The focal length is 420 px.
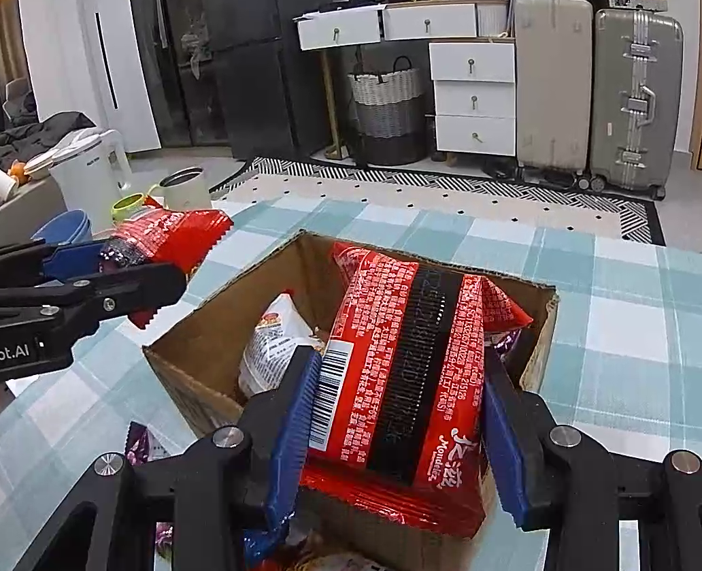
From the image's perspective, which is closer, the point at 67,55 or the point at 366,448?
the point at 366,448

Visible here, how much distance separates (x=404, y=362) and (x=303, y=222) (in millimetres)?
521

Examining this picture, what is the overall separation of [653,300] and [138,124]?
357.4 cm

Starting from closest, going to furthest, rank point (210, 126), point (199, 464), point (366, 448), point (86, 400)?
point (199, 464) → point (366, 448) → point (86, 400) → point (210, 126)

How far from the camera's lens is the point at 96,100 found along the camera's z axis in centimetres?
294.1

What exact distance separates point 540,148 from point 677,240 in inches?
28.64

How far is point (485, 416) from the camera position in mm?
98

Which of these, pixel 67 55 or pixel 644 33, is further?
pixel 67 55

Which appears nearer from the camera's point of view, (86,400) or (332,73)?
(86,400)

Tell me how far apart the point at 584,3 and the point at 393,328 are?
5.633 feet

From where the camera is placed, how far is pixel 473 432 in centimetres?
9.8

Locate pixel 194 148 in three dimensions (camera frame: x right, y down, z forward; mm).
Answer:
(-1240, -1038, 2968)

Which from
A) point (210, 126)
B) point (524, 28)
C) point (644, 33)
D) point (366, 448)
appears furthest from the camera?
point (210, 126)

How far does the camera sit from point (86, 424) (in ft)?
1.188

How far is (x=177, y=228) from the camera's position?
6.48 inches

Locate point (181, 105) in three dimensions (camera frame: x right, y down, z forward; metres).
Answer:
(-1.281, -1.288, 2.693)

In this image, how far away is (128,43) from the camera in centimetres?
249.6

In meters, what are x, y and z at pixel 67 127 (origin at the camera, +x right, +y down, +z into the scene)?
(-1.442, -0.741, 1.626)

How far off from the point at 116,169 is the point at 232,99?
1539 millimetres

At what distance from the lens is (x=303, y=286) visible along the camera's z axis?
33.9 cm

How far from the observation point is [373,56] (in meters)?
1.983

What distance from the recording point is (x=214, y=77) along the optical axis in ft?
7.812

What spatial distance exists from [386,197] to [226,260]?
132.5cm
